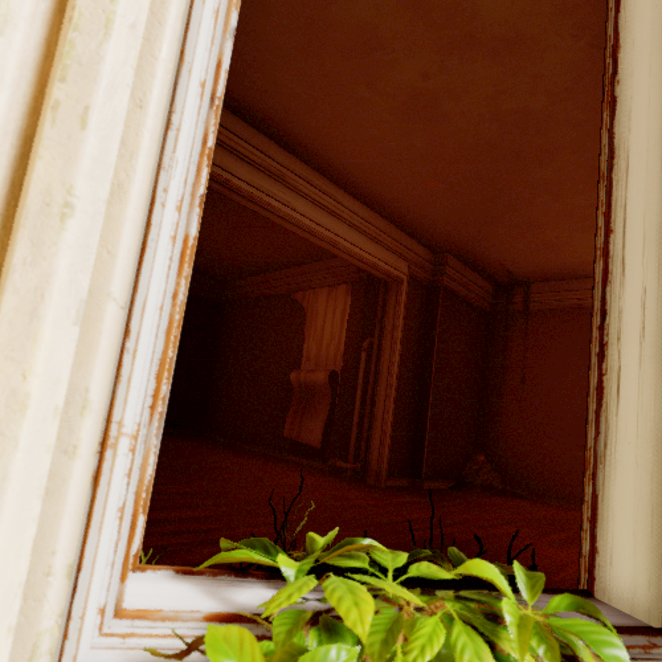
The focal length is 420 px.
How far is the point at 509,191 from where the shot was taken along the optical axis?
17.5 feet

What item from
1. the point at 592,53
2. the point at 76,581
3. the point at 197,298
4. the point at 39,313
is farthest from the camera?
the point at 197,298

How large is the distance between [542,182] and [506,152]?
0.73 metres

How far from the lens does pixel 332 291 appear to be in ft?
26.4

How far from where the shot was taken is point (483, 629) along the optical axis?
0.63 meters

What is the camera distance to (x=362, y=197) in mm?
5844

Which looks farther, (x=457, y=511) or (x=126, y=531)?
(x=457, y=511)

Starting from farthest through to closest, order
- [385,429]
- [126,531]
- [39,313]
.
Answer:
[385,429], [126,531], [39,313]

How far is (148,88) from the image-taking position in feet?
2.09

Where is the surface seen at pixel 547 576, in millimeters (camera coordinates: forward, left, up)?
(3079, -1545, -1773)

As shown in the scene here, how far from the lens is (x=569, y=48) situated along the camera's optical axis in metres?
3.41

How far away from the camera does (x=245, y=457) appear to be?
715cm

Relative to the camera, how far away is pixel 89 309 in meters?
0.56

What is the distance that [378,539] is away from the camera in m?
3.33

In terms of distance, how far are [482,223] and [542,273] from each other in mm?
2226

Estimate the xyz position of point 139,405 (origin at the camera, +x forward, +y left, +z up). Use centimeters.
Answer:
(60, 29, -11)

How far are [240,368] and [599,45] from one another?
25.8ft

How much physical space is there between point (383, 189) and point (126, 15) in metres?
5.33

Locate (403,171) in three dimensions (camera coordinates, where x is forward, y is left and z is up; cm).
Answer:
(516, -82, 186)

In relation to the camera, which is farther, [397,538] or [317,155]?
[317,155]

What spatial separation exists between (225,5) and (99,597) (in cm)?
98

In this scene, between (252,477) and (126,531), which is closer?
(126,531)

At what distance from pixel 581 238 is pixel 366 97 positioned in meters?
3.99
